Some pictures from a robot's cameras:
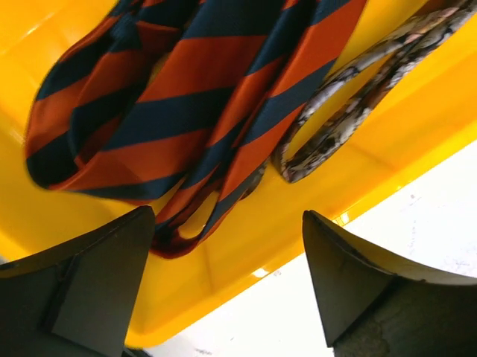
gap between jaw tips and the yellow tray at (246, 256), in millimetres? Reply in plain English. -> Approximately 43 millimeters.
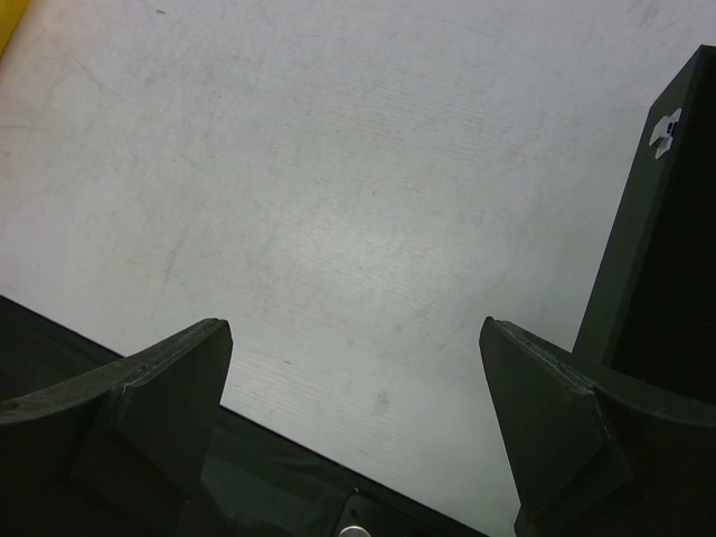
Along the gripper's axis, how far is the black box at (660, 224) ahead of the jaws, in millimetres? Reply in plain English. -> Something like 114 millimeters.
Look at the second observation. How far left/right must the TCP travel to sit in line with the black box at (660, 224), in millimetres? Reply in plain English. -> 194 millimeters to the right, roughly.
